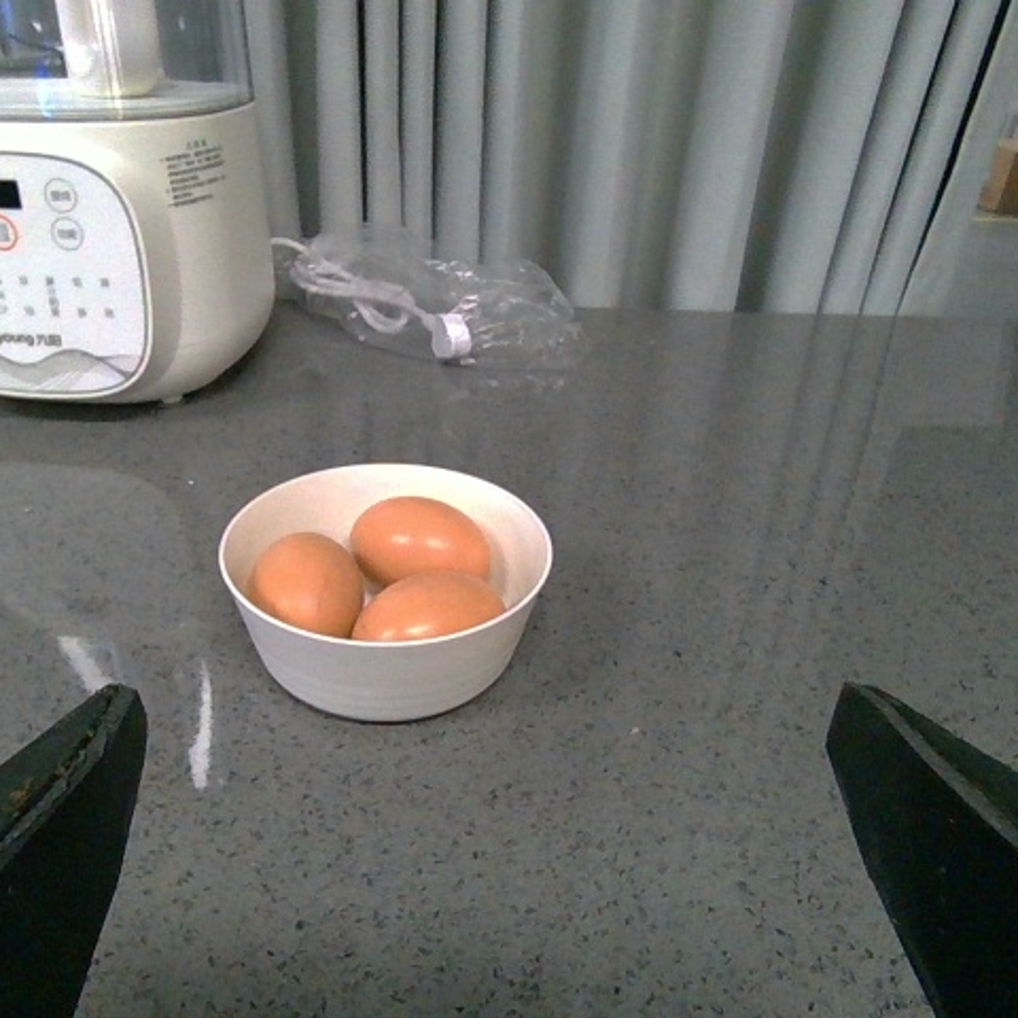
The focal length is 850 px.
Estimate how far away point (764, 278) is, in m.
0.723
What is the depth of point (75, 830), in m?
0.083
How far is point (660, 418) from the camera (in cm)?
51.9
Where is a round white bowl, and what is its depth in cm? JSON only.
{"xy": [355, 679], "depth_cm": 27.1}
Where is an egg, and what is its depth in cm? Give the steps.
Location: (304, 577)
Edge pixels: (257, 558), (362, 604)
Size in pixels = sqrt((362 - 257)**2 + (604 - 558)**2) = 115 px
Physical size ~ 4.2 cm
Distance from the camera = focal length * physical size / size in pixels = 850 * 4.2 / 115 = 31.0 cm
